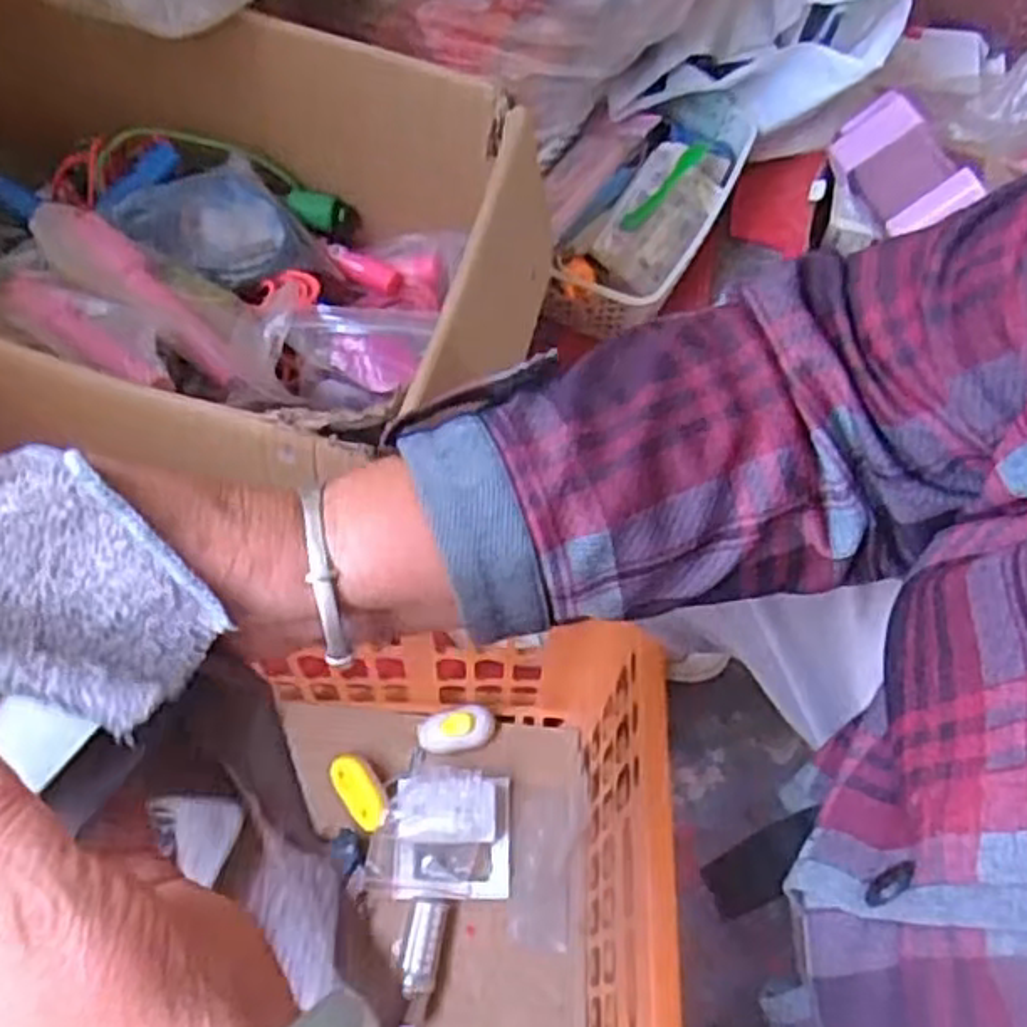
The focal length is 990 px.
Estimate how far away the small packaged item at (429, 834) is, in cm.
72.9
